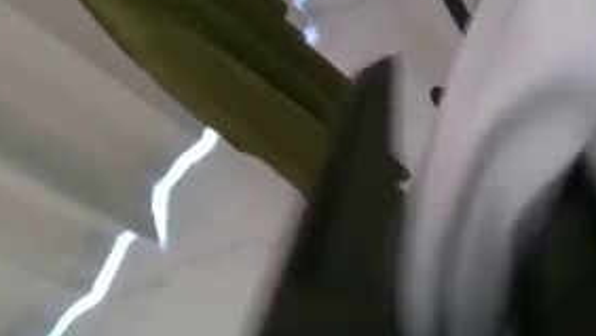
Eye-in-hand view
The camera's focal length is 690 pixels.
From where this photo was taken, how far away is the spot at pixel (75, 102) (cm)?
roughly 141.3 cm
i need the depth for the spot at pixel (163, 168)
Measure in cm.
roughly 163.1 cm
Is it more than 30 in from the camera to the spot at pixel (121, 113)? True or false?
true
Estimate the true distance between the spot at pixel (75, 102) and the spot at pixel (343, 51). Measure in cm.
roughly 58.3 cm
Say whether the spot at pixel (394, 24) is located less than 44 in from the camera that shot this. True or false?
false
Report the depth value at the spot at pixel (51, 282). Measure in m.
roughly 1.555 m
